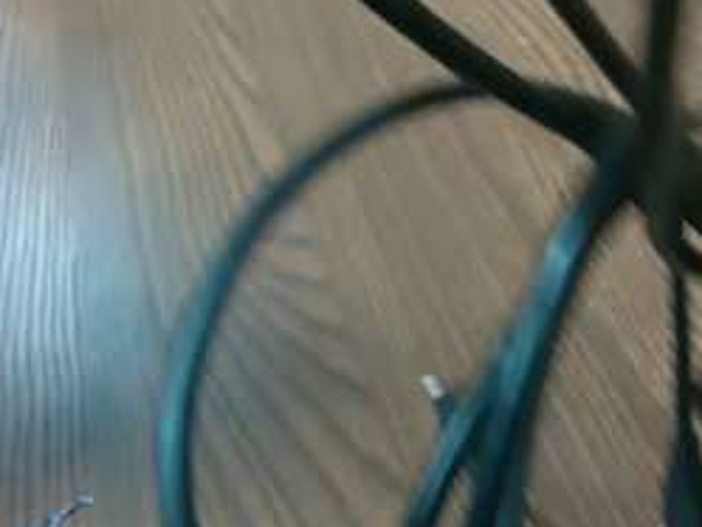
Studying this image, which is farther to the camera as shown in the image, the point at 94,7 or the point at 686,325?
the point at 94,7

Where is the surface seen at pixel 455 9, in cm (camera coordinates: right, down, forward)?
(5.9, -14.1, 50.4)

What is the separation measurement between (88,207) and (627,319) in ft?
1.005

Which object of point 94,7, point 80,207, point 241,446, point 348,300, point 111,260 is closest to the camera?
point 241,446

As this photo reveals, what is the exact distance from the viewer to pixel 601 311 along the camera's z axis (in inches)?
13.36

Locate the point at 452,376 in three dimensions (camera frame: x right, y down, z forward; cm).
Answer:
(3.9, 4.3, 34.8)

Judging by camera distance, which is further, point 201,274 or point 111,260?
point 111,260

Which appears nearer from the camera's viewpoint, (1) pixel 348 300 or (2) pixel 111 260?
(1) pixel 348 300

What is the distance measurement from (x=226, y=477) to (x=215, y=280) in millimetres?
97

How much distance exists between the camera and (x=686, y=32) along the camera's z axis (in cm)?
42.0

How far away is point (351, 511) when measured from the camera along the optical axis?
328 mm

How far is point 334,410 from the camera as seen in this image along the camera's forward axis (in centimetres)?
35.9

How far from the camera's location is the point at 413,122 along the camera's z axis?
45.3cm

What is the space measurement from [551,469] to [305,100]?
267mm

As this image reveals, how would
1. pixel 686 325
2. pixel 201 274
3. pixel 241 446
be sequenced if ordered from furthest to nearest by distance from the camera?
pixel 201 274 → pixel 241 446 → pixel 686 325

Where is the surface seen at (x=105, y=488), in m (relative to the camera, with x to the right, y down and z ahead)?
(-0.096, 0.090, 0.379)

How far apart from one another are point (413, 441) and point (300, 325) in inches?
3.24

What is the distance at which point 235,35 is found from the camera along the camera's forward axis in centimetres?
57.7

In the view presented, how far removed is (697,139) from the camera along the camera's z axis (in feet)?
1.241

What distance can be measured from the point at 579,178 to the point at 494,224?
0.137 ft

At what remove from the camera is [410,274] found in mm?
390

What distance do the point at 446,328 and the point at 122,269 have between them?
183 millimetres

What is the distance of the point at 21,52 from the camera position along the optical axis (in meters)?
0.673
